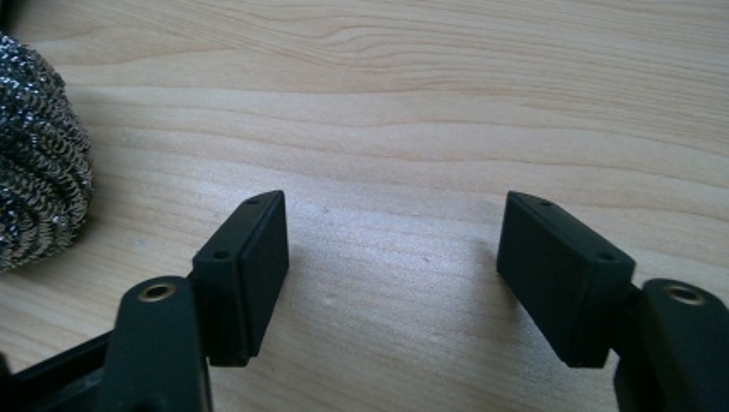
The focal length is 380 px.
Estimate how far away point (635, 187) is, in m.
0.121
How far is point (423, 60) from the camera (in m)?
0.148
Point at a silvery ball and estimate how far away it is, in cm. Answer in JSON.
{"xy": [38, 155], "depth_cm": 9.2}
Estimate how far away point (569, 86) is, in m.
0.142
